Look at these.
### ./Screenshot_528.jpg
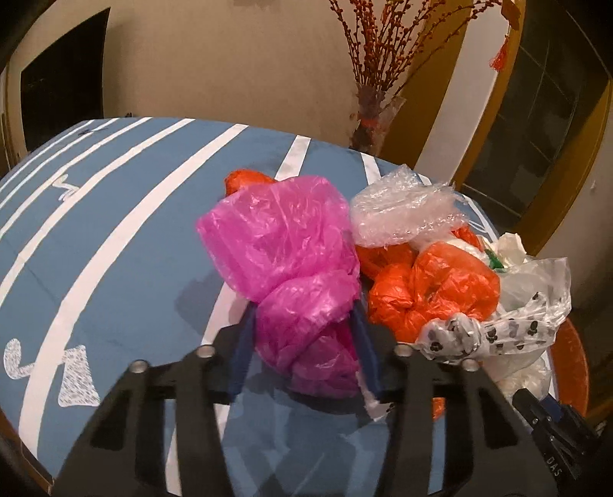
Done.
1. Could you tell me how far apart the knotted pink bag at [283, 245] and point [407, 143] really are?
0.892 m.
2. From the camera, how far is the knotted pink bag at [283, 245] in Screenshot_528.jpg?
0.114 m.
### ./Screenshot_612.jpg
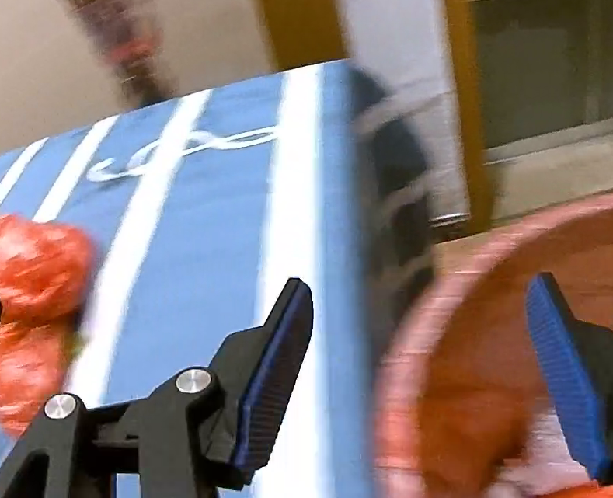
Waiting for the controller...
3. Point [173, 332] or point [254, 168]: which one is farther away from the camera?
Point [254, 168].
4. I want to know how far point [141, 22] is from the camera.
0.591 m.
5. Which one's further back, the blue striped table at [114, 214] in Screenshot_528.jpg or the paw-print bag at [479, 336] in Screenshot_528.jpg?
The blue striped table.
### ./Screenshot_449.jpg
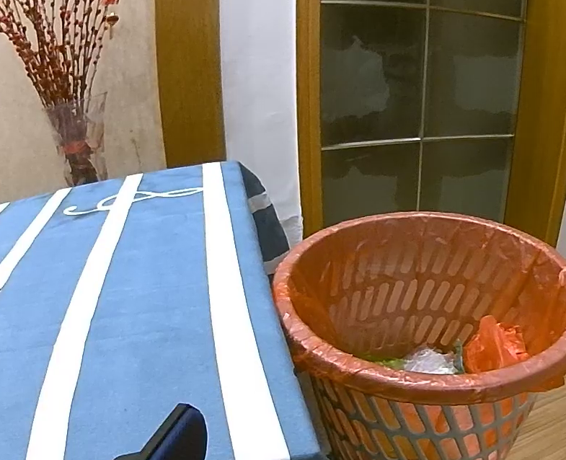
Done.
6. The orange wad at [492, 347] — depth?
0.381 m.
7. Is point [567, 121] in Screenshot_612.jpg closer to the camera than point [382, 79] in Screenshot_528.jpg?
No.
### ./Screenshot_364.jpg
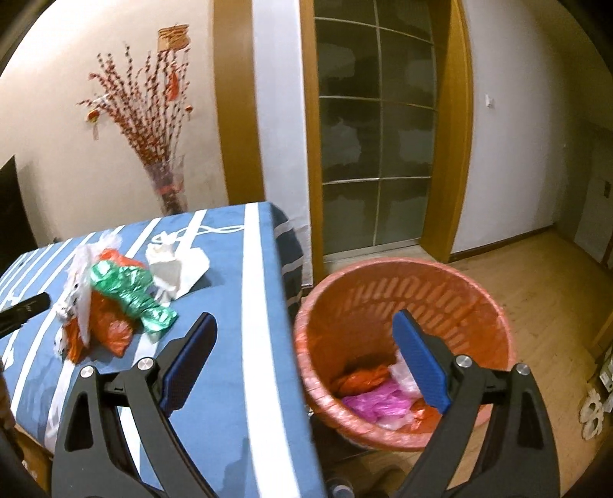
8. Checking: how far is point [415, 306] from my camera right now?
0.373 m.
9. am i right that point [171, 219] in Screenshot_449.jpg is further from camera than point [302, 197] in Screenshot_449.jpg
No.
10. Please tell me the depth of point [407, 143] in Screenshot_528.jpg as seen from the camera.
0.791 m.
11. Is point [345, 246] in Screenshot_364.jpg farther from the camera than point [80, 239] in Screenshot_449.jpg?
Yes.
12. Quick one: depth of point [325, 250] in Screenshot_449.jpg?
0.464 m.
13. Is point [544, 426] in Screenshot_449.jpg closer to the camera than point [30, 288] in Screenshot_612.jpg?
No.
